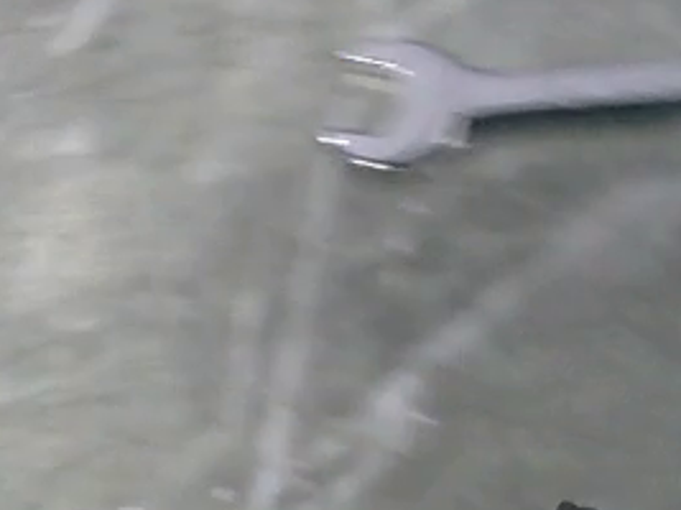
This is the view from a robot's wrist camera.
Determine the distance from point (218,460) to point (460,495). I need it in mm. 59 mm.
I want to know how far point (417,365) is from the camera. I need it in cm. 26.7 cm.
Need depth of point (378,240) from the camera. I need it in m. 0.277 m.
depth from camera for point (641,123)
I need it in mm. 278 mm.
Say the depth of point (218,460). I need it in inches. 10.5 in.
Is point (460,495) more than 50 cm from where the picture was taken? No.
